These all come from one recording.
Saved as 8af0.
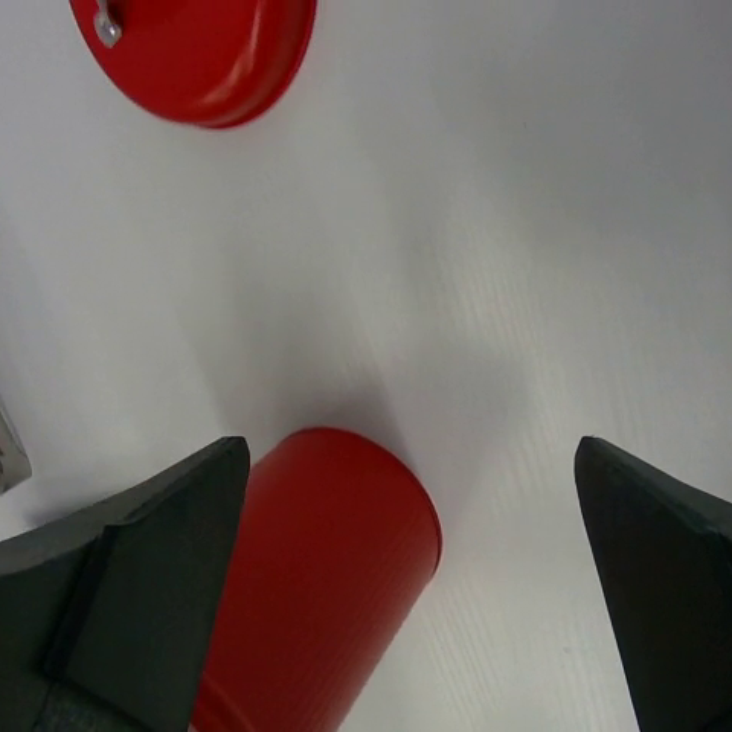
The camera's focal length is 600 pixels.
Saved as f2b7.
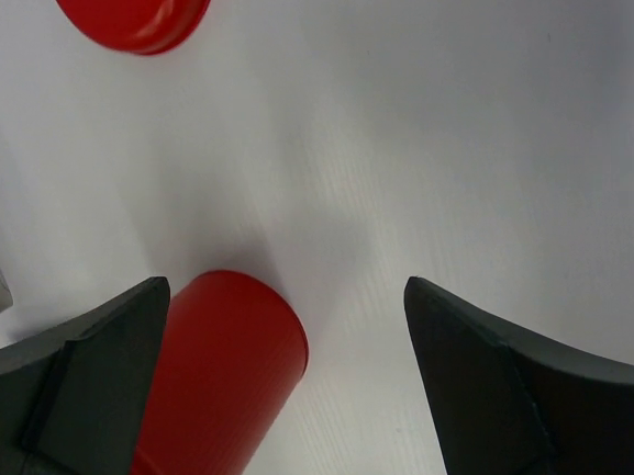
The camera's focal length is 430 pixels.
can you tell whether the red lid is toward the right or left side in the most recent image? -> Left
